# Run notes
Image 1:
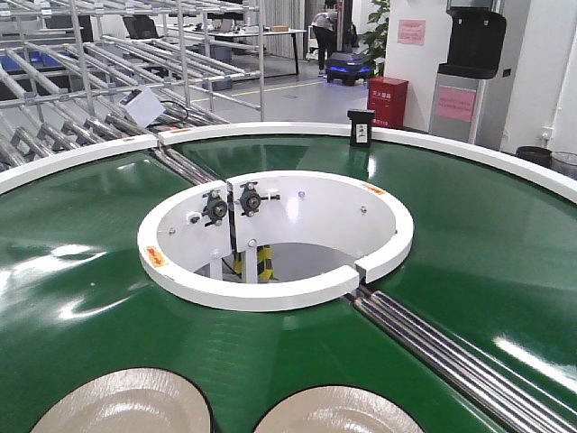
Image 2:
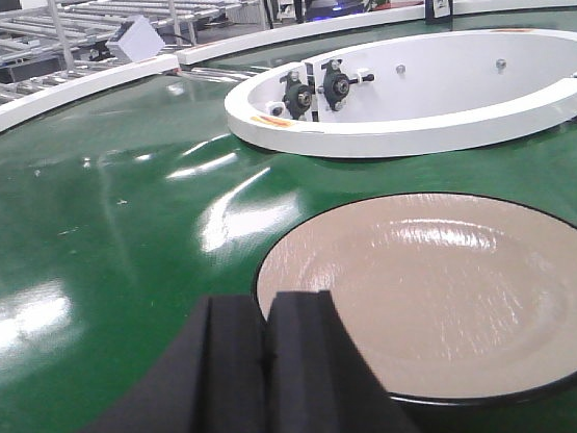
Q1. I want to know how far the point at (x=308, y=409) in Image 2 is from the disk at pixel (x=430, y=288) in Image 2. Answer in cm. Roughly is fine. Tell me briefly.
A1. Approximately 28 cm.

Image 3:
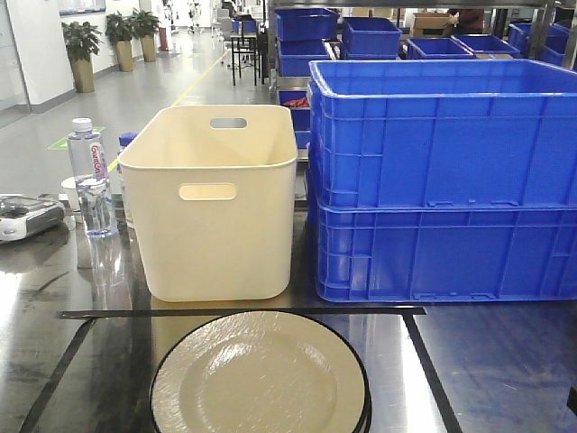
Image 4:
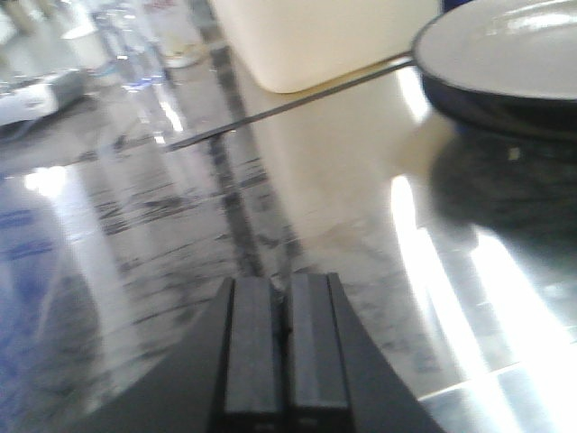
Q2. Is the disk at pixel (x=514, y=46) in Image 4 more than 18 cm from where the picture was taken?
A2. yes

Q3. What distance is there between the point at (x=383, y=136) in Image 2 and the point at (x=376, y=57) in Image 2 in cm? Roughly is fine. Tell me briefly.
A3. Straight line: 57 cm.

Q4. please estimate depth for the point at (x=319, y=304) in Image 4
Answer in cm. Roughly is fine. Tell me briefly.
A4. 10 cm.

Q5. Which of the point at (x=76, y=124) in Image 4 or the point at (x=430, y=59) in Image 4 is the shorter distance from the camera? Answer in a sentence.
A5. The point at (x=430, y=59) in Image 4 is the nearer one.

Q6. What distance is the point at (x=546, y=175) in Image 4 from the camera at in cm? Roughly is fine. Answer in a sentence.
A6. I'd say 29 cm.

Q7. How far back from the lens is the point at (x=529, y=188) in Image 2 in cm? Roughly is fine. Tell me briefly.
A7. Roughly 51 cm from the viewpoint.

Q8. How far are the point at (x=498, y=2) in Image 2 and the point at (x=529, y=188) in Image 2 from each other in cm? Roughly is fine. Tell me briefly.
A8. Looks like 122 cm.

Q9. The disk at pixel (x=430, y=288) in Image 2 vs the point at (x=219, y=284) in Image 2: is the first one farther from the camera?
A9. no

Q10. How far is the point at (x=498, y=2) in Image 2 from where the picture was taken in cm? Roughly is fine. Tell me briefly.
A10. 151 cm or so.

